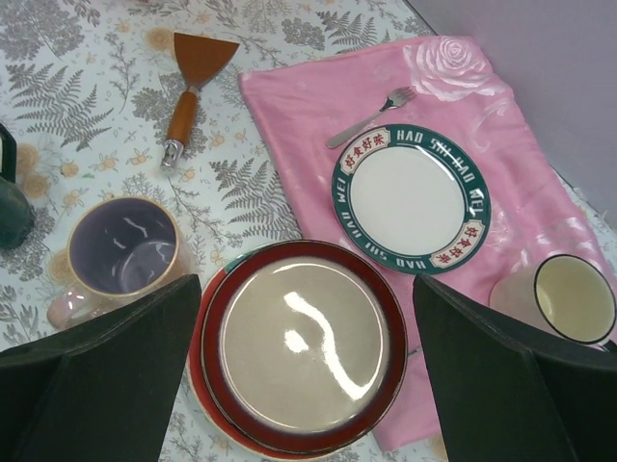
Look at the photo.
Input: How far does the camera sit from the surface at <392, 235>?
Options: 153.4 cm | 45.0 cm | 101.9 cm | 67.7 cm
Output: 45.0 cm
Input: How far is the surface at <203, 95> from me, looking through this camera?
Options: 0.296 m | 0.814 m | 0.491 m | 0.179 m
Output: 0.491 m
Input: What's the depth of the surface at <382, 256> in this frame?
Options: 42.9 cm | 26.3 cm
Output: 42.9 cm
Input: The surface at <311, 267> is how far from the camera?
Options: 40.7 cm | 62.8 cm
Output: 40.7 cm
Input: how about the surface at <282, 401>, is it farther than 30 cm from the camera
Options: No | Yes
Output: Yes
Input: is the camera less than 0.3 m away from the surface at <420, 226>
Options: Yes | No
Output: No
